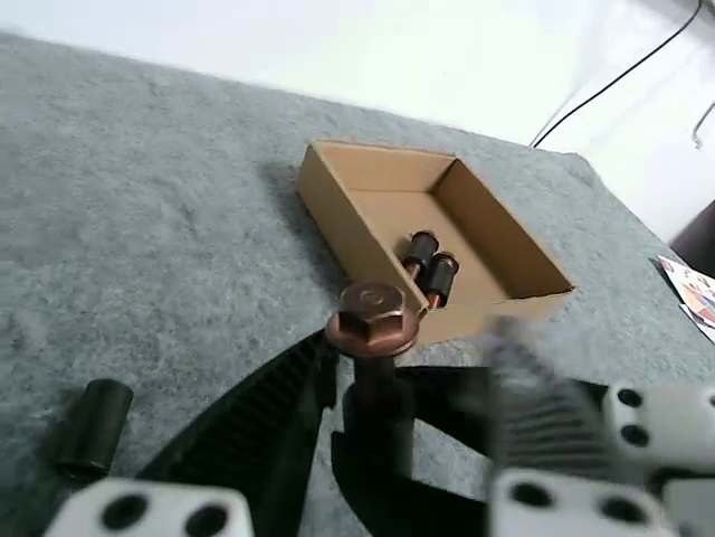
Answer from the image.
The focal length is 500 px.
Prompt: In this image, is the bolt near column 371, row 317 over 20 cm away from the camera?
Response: No

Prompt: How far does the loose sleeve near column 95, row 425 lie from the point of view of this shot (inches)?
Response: 7.1 in

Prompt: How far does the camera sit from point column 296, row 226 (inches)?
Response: 13.2 in

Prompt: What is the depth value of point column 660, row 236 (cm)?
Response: 109.7 cm

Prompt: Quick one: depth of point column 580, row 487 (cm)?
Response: 7.4 cm

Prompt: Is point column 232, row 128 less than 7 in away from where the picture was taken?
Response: No

